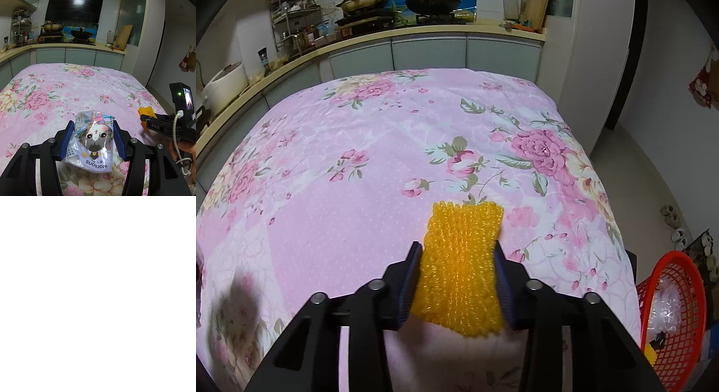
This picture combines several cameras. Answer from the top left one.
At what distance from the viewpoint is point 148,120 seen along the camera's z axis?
0.568 feet

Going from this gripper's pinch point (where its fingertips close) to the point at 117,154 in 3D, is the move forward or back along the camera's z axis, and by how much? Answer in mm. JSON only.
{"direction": "forward", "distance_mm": 23}

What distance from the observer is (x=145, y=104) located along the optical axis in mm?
308

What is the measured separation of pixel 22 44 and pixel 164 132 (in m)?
1.447

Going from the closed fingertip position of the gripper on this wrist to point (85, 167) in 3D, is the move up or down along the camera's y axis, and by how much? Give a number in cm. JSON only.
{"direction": "down", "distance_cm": 2.6}

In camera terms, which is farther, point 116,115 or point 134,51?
point 134,51

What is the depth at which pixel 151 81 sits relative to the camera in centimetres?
223.8

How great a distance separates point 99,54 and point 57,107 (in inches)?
39.18

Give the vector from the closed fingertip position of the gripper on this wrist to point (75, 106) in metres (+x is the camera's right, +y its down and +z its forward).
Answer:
(-0.050, -0.016, 0.110)

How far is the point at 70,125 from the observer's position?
0.097m

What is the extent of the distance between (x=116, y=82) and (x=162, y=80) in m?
2.139

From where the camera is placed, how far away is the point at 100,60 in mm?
1085

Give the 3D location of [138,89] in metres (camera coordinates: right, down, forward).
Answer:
(0.189, -0.039, 0.404)

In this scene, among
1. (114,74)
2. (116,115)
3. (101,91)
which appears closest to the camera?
(116,115)

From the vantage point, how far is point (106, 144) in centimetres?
8.9

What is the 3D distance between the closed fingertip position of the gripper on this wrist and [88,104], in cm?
13.1

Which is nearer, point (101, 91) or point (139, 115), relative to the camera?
point (139, 115)

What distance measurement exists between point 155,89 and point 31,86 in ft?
8.367

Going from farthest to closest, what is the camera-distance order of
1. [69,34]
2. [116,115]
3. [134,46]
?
[69,34], [134,46], [116,115]

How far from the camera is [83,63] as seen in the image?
1058mm

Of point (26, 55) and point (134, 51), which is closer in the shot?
point (26, 55)

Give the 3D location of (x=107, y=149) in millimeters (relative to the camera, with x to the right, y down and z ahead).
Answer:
(10, 53, 85)

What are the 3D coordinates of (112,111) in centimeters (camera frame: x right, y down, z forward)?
(3.9, 3.8, 25.2)

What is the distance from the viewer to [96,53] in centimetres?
102.2

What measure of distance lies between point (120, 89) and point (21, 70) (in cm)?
90.6

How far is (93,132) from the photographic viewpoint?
97mm

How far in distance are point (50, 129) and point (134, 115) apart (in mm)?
223
